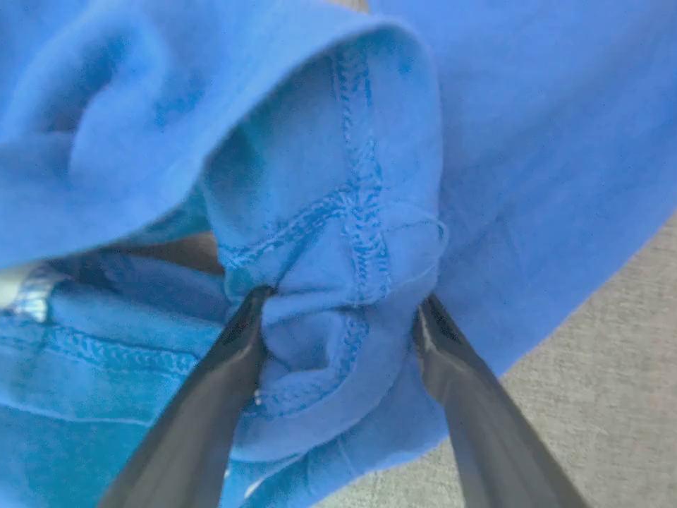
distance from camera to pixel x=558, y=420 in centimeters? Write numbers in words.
Eleven centimetres.

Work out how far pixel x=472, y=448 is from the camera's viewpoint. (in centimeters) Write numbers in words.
Six centimetres.

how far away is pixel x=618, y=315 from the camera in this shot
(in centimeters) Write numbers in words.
Eleven centimetres.

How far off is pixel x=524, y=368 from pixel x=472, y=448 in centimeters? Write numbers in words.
Six centimetres.

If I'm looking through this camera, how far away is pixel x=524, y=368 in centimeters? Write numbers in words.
Eleven centimetres.

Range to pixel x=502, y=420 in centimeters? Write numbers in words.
Six centimetres.

